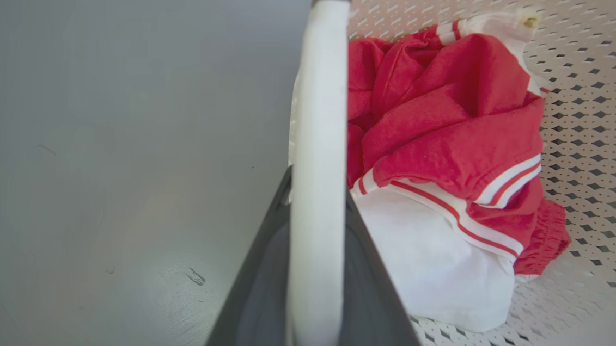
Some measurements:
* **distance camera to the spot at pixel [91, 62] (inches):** 9
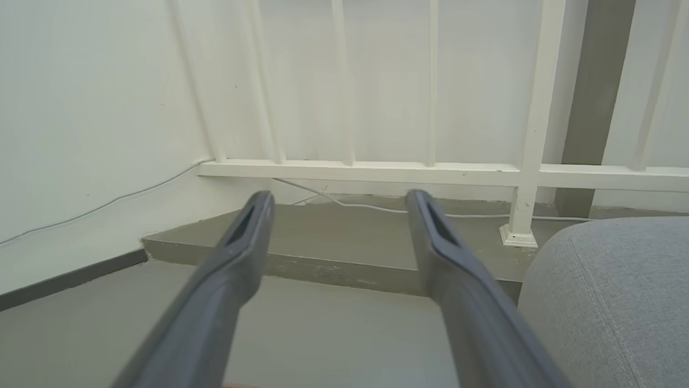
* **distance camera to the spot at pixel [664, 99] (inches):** 23
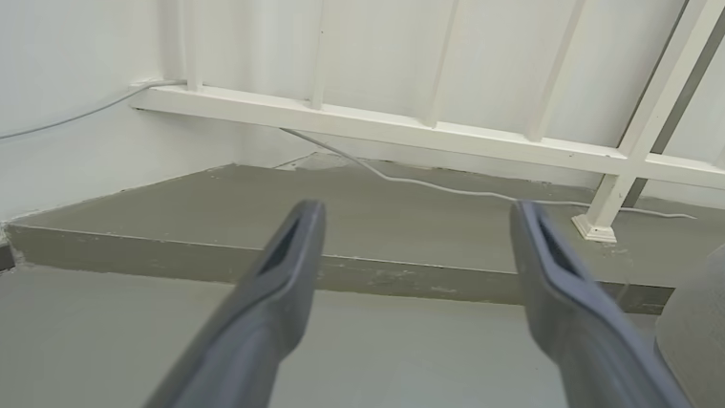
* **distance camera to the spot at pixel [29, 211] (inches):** 27
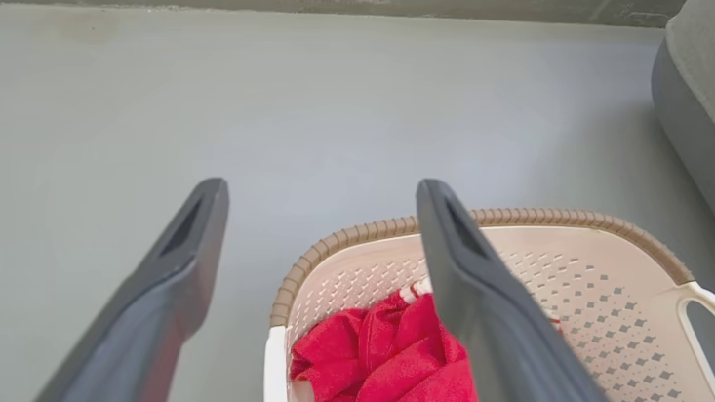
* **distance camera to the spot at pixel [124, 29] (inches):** 19
